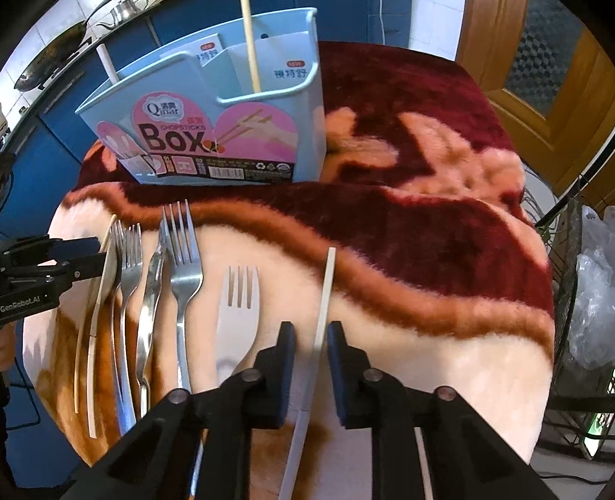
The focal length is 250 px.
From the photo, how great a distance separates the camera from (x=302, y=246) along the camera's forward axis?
14.2cm

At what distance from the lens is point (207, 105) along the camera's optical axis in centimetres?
10.7

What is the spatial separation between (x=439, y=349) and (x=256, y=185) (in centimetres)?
15.6

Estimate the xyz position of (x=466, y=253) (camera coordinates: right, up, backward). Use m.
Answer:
(0.097, 0.000, -0.127)

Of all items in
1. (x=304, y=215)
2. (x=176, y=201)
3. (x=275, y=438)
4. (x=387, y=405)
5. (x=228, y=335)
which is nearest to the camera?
(x=387, y=405)

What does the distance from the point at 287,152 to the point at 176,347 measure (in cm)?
13.8

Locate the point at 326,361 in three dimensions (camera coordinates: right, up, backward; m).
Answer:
(0.010, -0.056, -0.114)

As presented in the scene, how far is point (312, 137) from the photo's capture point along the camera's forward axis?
14.0 centimetres

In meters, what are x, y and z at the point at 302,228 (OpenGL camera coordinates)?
(-0.003, 0.013, -0.146)

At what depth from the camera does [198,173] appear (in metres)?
0.16

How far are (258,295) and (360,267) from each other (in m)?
0.06

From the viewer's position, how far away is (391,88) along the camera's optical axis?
0.21 m

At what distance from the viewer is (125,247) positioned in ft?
0.52

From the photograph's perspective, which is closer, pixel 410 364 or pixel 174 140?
pixel 410 364

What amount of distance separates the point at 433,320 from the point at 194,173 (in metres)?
0.19

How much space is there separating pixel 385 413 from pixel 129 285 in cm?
18.1

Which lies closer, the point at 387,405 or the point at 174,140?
the point at 387,405

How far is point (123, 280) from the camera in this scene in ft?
0.48

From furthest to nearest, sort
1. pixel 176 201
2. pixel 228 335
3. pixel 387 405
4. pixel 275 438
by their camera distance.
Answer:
pixel 176 201 → pixel 228 335 → pixel 275 438 → pixel 387 405

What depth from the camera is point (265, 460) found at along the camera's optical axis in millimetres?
93

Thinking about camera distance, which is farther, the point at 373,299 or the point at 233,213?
the point at 233,213

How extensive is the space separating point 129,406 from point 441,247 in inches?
9.07

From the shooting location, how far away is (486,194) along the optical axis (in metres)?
0.15
